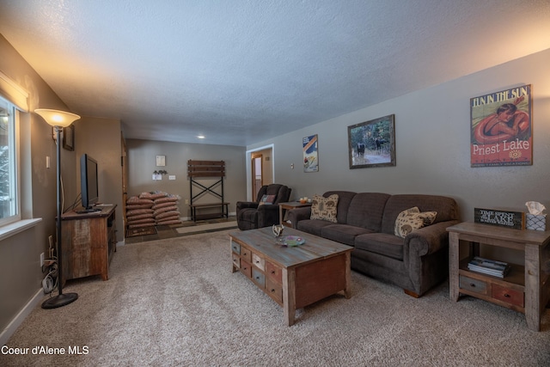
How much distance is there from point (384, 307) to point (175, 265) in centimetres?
253

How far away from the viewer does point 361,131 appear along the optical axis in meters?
3.62

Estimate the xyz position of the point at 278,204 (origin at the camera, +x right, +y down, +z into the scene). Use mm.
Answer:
(80, 429, 4684)

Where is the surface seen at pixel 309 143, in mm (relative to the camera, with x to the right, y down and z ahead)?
(726, -825, 4699)

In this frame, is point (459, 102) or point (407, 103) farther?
point (407, 103)

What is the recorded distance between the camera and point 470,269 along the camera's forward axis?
201 centimetres

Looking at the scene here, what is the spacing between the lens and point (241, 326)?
68.8 inches

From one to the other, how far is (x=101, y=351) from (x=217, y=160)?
5822 millimetres

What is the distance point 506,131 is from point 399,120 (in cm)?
113

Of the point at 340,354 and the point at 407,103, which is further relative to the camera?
the point at 407,103

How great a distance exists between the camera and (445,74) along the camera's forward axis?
2439mm

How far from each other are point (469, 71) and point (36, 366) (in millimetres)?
4334

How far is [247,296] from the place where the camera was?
2.18 meters

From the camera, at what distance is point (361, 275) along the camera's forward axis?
264 cm

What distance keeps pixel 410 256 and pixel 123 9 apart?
2916mm

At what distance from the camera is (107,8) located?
141 centimetres

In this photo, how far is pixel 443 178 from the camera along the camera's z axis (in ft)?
8.92

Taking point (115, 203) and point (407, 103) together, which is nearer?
point (407, 103)

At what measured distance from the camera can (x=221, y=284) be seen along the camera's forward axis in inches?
96.8

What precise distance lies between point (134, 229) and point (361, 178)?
5106mm

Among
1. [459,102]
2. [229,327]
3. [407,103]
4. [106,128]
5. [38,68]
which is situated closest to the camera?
[229,327]

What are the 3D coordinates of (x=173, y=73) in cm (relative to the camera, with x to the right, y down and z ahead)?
(-105, -114, 233)

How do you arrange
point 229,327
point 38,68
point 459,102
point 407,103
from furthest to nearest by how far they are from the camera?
point 407,103 > point 459,102 > point 38,68 > point 229,327
